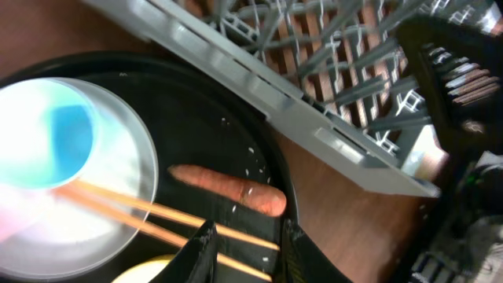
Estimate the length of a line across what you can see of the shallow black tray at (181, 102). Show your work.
Physical size ≈ 28.0 cm
Edges: (70, 56), (294, 220)
Size in pixels = √((294 − 70)² + (220 − 56)²) = 278 px
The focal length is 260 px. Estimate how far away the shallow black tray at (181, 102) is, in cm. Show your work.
Distance from the camera = focal length × physical size ÷ size in pixels = 260 × 28.0 ÷ 278 = 26.2 cm
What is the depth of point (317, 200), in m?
0.297
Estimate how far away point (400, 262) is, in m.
0.307
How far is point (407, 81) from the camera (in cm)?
27.8
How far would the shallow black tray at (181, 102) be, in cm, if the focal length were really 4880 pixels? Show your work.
Distance from the camera = focal length × physical size ÷ size in pixels = 4880 × 28.0 ÷ 278 = 491.5 cm
